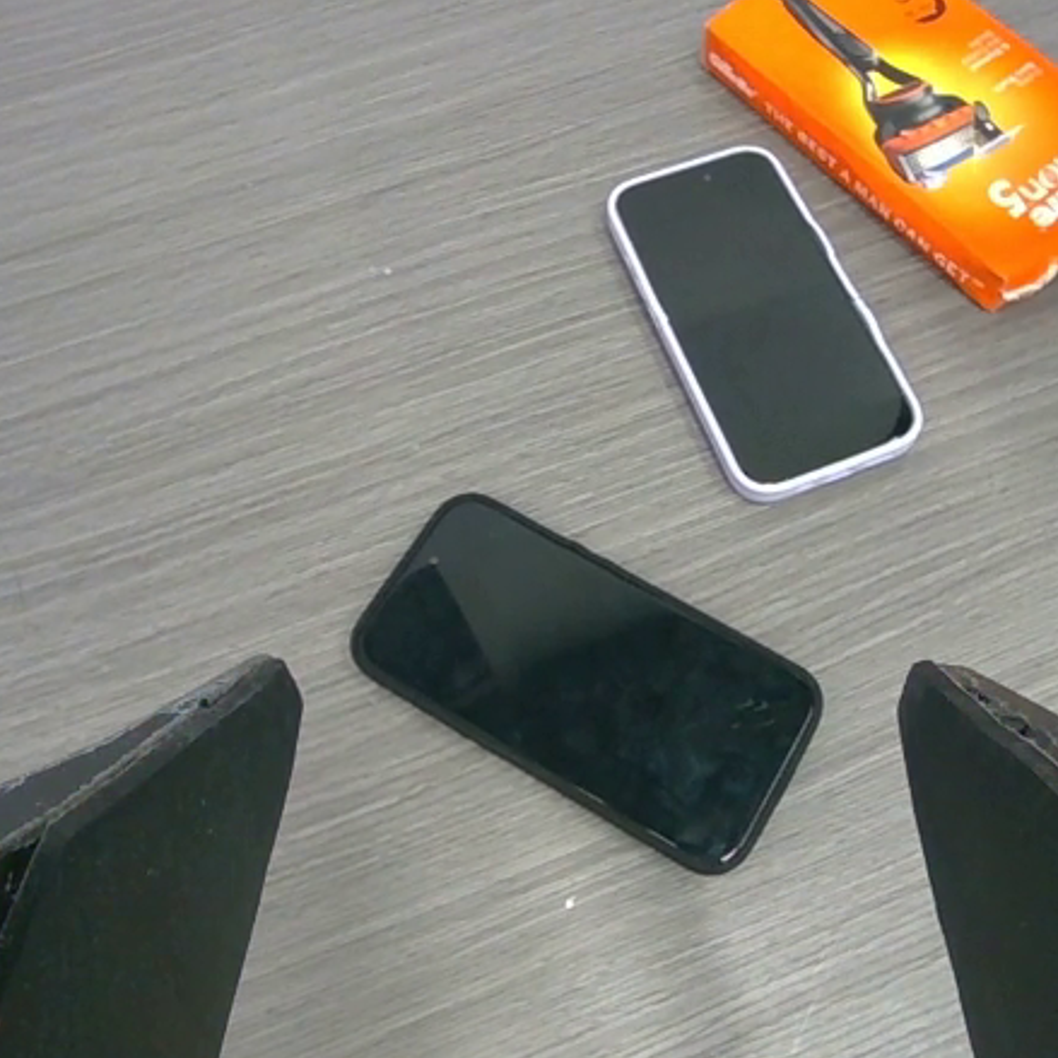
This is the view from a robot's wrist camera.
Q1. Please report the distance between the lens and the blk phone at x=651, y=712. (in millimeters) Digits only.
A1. 344

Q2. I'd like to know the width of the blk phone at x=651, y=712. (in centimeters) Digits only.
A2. 7.3

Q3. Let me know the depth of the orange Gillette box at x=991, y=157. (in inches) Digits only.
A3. 16.5

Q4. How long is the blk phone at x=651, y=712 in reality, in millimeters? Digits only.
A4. 151

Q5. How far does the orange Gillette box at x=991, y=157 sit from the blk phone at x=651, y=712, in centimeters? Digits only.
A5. 26.5

